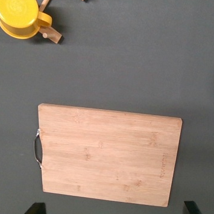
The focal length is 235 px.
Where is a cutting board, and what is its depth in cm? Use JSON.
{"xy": [107, 157], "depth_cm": 57.0}
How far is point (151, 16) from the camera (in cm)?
47.1
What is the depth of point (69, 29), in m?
0.491
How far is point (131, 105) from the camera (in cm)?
53.4
